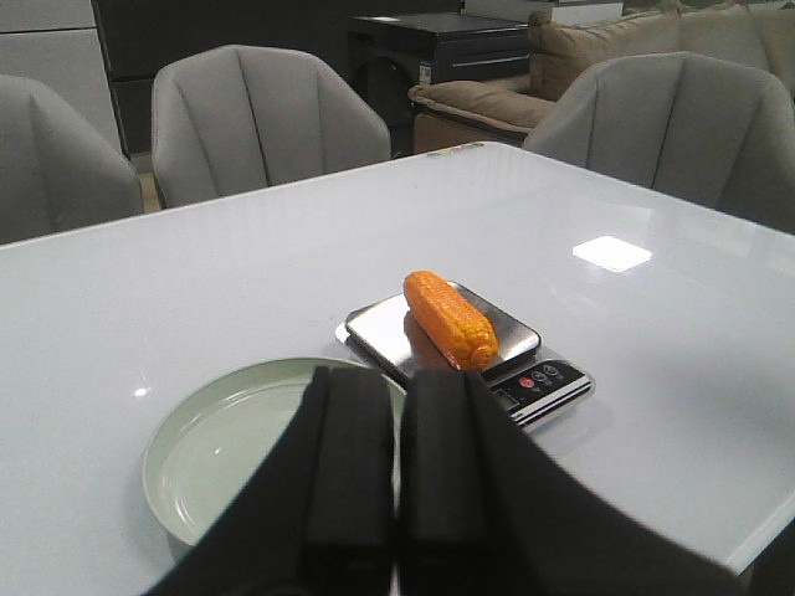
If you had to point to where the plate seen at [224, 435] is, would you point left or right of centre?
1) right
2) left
2
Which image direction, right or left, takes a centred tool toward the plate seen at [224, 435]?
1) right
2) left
2
